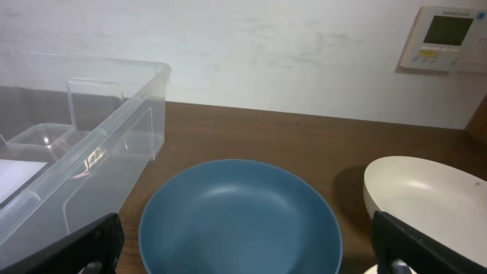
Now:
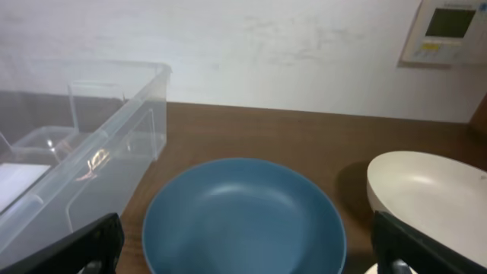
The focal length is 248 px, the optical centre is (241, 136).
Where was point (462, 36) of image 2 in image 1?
[459, 44]
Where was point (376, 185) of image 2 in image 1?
[372, 189]
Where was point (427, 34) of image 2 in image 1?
[425, 41]
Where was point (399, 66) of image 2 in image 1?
[397, 72]
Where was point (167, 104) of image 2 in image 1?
[166, 104]
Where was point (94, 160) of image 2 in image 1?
[90, 158]
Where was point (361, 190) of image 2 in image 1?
[358, 194]
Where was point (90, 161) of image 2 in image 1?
[86, 159]
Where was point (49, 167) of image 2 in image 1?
[45, 164]
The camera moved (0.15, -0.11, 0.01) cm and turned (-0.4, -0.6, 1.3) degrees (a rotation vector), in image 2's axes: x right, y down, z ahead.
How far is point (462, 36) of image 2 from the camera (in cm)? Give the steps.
Match in image 1: (459, 44)
Lens distortion: small
Without the rotation = (459, 44) rotated by (0.4, 0.6, -1.3) degrees = (462, 36)
Parallax in x = 462 − 462 = 0 px, too small to triangulate
Depth by eye ≈ 52.3 cm
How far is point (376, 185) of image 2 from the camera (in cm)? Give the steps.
Match in image 1: (372, 189)
Lens distortion: small
Without the rotation = (372, 189) rotated by (0.4, 0.6, -1.3) degrees = (376, 184)
Parallax in y = 184 − 185 = -1 px, too small to triangulate
Depth by eye ≈ 35.4 cm
